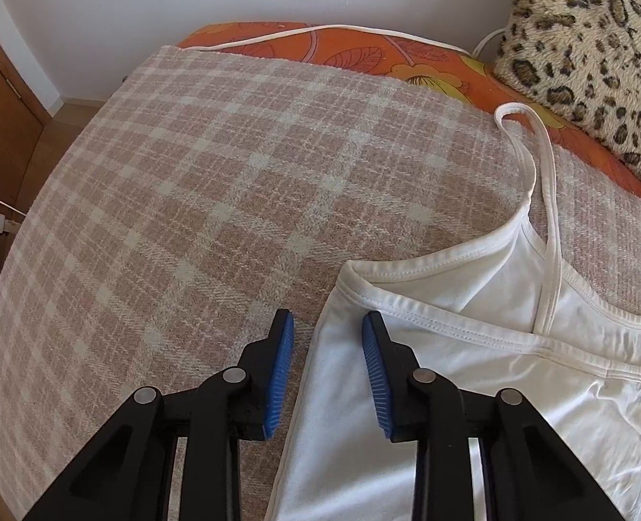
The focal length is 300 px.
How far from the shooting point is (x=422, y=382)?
0.076 metres

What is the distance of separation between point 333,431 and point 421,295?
0.069 m

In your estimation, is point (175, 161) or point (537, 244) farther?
point (175, 161)

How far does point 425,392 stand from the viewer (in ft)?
0.236

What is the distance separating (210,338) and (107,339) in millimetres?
68

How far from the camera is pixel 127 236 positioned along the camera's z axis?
0.505 ft

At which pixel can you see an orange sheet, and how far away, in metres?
(370, 52), 0.205 metres

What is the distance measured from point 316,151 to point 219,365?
125 mm

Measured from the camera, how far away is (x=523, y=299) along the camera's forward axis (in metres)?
0.122

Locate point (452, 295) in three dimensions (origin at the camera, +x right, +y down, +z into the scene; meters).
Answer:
(0.059, 0.016, 0.123)

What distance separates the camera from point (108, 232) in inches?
6.18

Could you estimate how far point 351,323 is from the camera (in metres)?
0.122

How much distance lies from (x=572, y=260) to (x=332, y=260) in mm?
143

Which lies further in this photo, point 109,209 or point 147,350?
point 109,209

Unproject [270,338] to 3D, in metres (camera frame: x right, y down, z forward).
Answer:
(-0.018, 0.028, 0.102)

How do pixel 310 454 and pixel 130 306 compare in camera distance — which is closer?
pixel 310 454

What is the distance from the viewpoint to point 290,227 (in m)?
0.146

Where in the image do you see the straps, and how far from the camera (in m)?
[548,191], 0.140 m

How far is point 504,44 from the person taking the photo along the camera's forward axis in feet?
0.527

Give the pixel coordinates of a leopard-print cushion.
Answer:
(611, 61)
